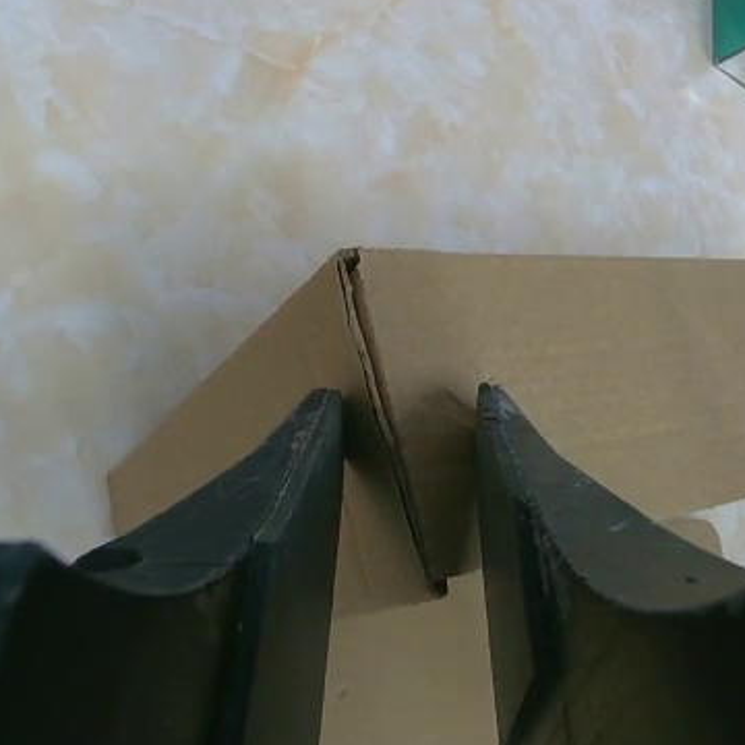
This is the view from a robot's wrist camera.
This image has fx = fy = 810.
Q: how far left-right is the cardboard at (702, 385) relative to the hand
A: right by 7.0 centimeters
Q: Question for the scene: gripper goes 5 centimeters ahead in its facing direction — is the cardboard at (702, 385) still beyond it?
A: no
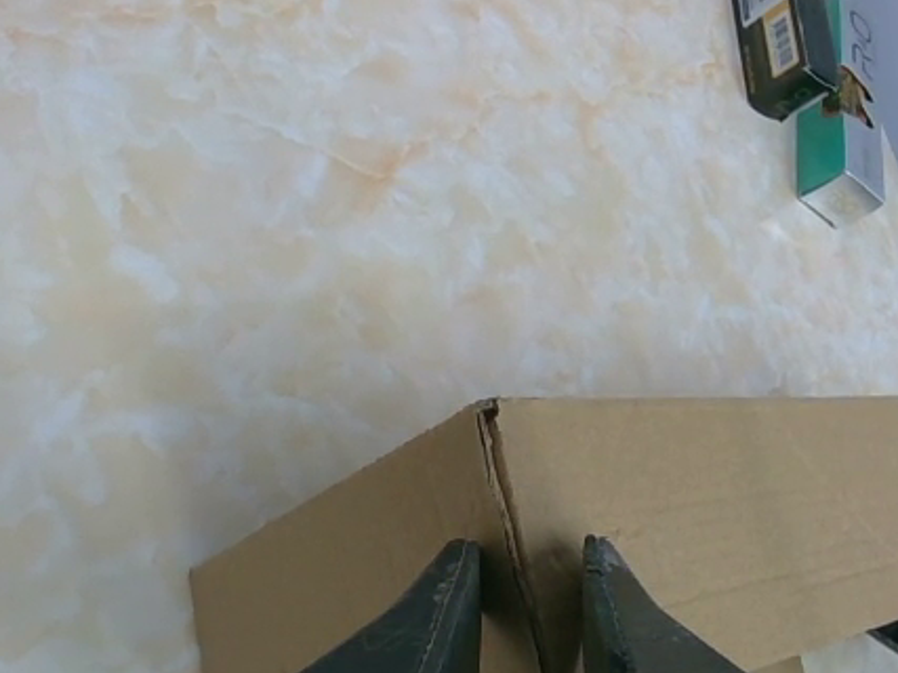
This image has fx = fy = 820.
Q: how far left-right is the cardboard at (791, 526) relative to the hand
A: right by 6.1 centimeters
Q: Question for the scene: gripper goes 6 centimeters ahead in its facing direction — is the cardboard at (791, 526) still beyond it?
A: no
